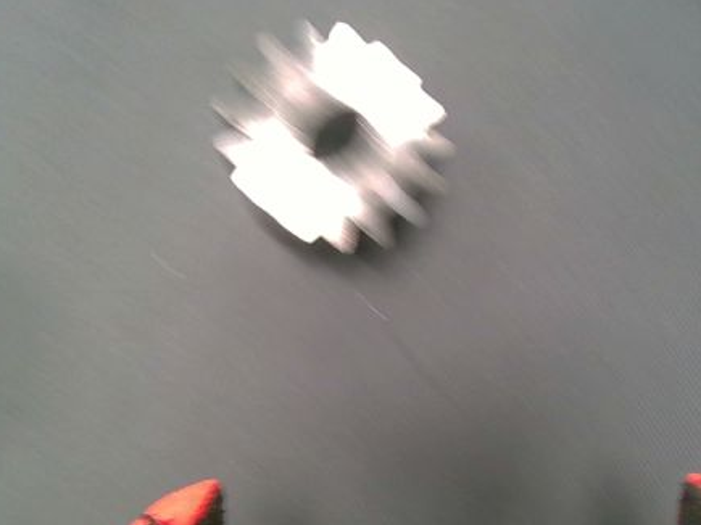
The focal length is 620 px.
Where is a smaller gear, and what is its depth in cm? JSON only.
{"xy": [334, 144], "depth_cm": 13.4}
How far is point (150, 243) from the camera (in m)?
0.135
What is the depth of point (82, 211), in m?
0.133
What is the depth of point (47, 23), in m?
0.134
